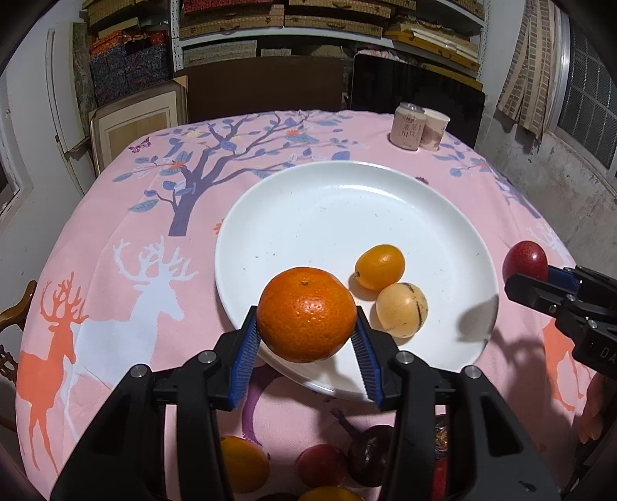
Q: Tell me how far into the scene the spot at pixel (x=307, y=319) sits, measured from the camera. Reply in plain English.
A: From the lens, the spot at pixel (x=307, y=319) is about 9.2 centimeters away.
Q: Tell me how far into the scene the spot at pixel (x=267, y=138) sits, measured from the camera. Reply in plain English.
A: From the lens, the spot at pixel (x=267, y=138) is about 40.5 centimeters away.
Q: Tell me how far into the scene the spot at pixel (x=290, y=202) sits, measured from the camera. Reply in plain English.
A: From the lens, the spot at pixel (x=290, y=202) is about 24.9 centimeters away.
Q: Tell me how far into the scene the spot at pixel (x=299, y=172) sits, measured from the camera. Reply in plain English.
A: From the lens, the spot at pixel (x=299, y=172) is about 25.8 centimeters away.
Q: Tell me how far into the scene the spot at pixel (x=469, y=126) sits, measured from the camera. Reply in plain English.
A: From the lens, the spot at pixel (x=469, y=126) is about 118.0 centimeters away.
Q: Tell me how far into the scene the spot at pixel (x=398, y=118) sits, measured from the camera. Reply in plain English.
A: From the lens, the spot at pixel (x=398, y=118) is about 38.8 centimeters away.
